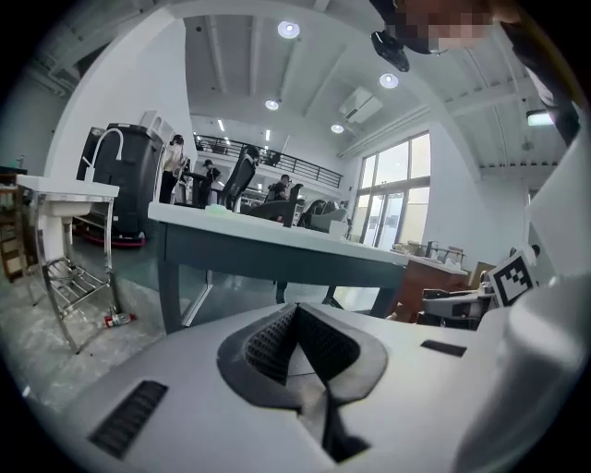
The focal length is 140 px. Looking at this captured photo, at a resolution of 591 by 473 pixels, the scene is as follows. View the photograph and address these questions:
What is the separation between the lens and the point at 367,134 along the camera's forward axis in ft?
14.322

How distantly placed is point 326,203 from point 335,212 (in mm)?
196

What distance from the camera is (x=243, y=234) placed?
0.248 meters

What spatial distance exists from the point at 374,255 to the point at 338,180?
7.064m

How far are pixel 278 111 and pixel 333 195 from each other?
4.612 meters

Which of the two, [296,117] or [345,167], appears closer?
[296,117]

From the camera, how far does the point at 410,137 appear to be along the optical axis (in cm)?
331.0

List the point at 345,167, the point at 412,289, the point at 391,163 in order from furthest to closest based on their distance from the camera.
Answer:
the point at 345,167, the point at 391,163, the point at 412,289

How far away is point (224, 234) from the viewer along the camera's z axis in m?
0.242

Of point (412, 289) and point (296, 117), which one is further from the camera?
point (296, 117)

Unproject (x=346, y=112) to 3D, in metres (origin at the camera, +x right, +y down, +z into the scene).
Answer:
(1.801, -4.306, 3.735)

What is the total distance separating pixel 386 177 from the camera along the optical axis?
4.329 m

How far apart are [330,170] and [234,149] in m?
4.563

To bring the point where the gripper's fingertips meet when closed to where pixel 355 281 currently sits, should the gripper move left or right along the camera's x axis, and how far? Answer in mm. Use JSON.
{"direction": "right", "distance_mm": 147}

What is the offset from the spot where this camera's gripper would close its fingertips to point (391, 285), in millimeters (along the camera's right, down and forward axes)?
(296, 102, 268)

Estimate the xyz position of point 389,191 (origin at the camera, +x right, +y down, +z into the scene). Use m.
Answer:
(3.260, -1.533, 4.171)

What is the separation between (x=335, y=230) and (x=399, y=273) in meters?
0.349

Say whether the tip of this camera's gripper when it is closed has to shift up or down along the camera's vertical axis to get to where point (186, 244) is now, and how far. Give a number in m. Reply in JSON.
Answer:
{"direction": "up", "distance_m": 0.037}

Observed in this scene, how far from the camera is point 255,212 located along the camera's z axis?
91.9 centimetres

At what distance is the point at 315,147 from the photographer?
5.894m

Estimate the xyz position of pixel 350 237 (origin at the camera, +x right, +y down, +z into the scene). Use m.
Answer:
(2.370, 0.084, 5.713)

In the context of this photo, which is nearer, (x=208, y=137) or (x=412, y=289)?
(x=412, y=289)

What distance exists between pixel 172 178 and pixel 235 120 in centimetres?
541.2

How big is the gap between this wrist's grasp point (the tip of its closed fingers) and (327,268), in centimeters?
20.7

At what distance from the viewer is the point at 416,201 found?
3.195 metres

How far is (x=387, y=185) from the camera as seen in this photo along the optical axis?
424.7 cm

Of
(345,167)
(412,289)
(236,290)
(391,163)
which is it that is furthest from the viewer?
(345,167)
